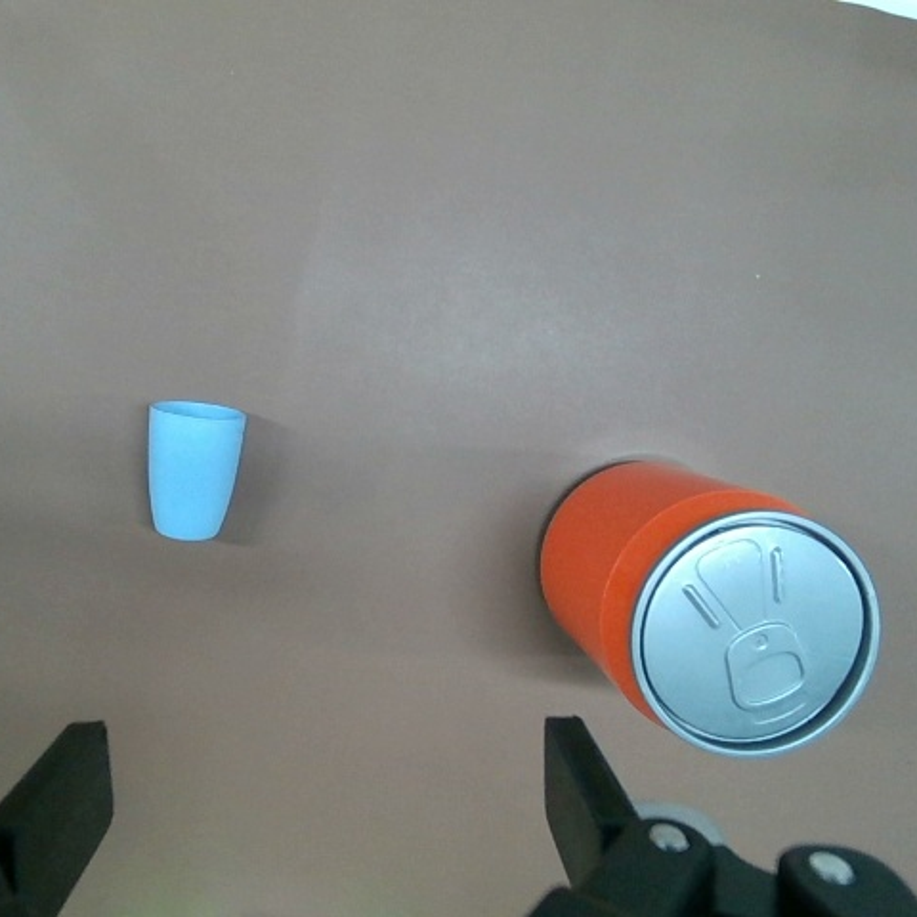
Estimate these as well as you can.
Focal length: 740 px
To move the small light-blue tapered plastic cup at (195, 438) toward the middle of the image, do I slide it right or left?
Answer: Right
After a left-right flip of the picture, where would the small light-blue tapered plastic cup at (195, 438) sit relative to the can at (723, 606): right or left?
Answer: Right
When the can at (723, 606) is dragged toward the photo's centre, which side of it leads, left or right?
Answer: Left
